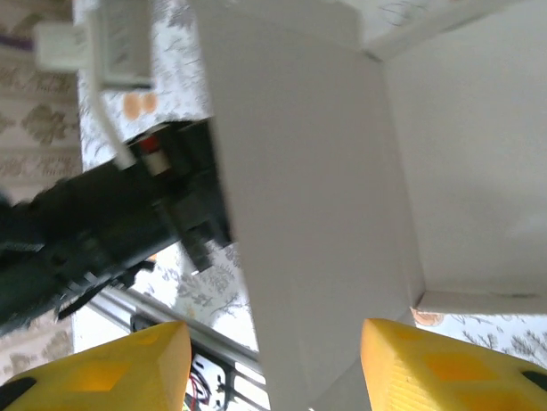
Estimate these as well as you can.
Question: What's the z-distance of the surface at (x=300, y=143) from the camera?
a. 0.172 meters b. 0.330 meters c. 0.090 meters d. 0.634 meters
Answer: a. 0.172 meters

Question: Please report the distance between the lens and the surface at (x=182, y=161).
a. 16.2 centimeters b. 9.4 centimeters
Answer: a. 16.2 centimeters

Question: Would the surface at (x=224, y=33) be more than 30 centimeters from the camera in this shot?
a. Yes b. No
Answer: b. No

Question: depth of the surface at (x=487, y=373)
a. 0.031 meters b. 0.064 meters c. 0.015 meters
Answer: b. 0.064 meters

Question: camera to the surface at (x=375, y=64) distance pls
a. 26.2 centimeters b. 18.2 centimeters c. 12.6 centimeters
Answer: a. 26.2 centimeters

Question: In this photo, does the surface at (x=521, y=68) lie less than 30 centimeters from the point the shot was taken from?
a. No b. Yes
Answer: b. Yes

